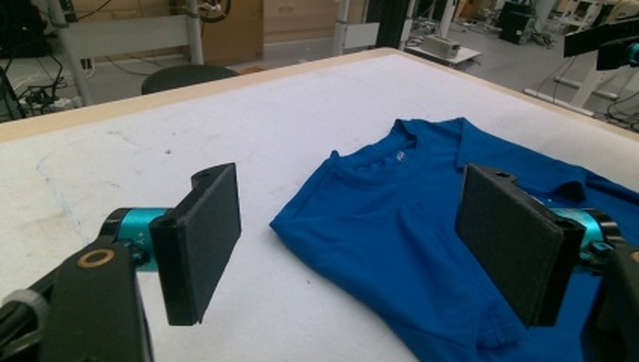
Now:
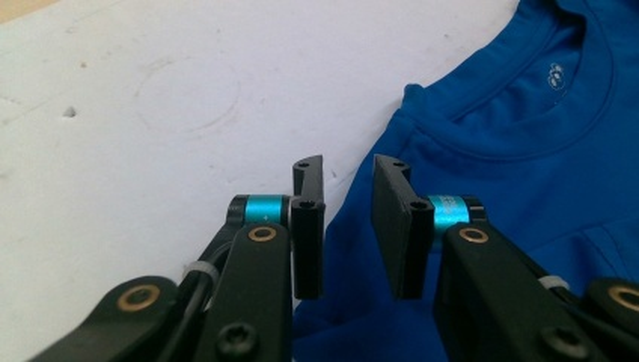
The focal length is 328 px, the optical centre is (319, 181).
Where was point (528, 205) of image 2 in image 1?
[380, 198]
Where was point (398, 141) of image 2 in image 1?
[324, 170]
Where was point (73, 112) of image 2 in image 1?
[169, 152]
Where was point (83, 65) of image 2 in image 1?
[173, 134]
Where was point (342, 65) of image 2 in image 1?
[304, 146]
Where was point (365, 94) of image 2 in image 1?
[314, 157]
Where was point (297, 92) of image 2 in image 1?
[281, 154]
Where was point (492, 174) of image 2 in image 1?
[366, 187]
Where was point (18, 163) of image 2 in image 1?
[144, 168]
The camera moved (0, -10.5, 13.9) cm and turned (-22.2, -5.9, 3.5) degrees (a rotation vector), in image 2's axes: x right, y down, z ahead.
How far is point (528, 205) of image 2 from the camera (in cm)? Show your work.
Same point in image 1: (380, 198)
Lens distortion: small
With the camera's turn undone = (380, 198) rotated by (22.2, 5.9, -3.5) degrees = (418, 60)
Shift in y = 60 - 205 = -145 px
Pixels from centre = 60 - 181 = -121 px
Depth = (focal length × move down - pixels from centre × move ahead) / shift = (328 × (-10.5) - (-121) × 13.9) / (-145) = (-3444 - (-1681.9)) / (-145) = -1762.1 / (-145) = 12.2 cm
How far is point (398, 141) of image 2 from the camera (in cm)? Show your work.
Same point in image 1: (324, 170)
Lens distortion: small
With the camera's turn undone = (324, 170) rotated by (22.2, 5.9, -3.5) degrees = (356, 32)
Shift in y = 32 - 141 = -109 px
Pixels from centre = 32 - 181 = -149 px
Depth = (focal length × move down - pixels from centre × move ahead) / shift = (328 × (-10.5) - (-149) × 13.9) / (-109) = (-3444 - (-2071.1)) / (-109) = -1372.9 / (-109) = 12.6 cm
